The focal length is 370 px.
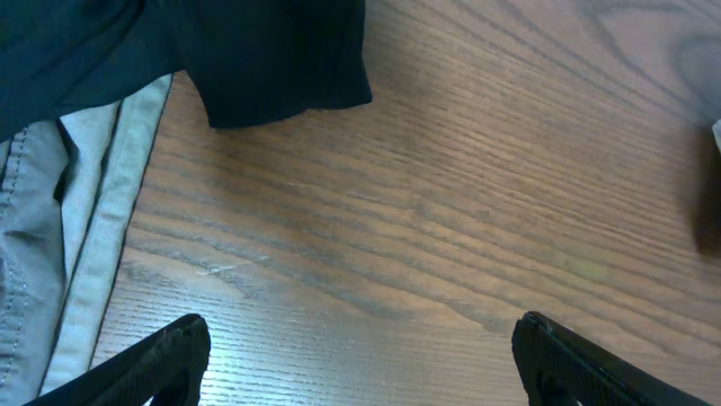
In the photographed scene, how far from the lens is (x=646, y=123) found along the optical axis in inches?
11.61

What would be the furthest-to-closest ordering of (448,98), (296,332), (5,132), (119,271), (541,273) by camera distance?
(541,273) → (448,98) → (296,332) → (119,271) → (5,132)

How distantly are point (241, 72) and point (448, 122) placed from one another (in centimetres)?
13.4

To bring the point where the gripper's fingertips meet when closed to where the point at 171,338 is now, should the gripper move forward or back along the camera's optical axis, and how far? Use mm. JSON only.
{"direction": "back", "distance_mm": 18}

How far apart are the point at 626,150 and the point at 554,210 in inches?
3.38

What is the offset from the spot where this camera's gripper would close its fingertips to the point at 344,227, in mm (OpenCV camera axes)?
(-11, -19, 129)

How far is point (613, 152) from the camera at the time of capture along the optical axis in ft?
0.94

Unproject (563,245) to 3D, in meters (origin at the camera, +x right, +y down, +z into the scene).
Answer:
(0.149, 0.031, 0.271)

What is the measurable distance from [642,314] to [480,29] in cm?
25.9

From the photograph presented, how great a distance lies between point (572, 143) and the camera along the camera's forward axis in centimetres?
27.4

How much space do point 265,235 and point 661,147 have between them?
323 mm

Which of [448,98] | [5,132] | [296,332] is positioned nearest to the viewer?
[5,132]

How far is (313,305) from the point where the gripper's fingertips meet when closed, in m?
0.13

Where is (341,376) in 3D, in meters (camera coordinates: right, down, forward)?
(-0.014, 0.106, 0.224)

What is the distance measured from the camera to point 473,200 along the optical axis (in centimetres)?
25.0

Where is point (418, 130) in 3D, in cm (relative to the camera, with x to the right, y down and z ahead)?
(3.5, -4.8, 23.8)

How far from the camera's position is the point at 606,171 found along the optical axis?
0.28 meters

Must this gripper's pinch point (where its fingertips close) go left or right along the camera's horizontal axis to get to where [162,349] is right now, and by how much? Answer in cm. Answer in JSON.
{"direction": "left", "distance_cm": 4.0}

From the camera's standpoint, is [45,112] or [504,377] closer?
[45,112]

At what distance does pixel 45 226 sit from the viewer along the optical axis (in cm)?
16.1

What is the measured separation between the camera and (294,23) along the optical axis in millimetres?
185

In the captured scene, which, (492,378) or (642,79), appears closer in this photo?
(492,378)

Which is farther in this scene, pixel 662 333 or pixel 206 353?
pixel 662 333

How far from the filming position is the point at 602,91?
28.2 centimetres

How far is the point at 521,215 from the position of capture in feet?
0.85

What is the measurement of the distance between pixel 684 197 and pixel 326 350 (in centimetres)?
32.2

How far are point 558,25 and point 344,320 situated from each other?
261 millimetres
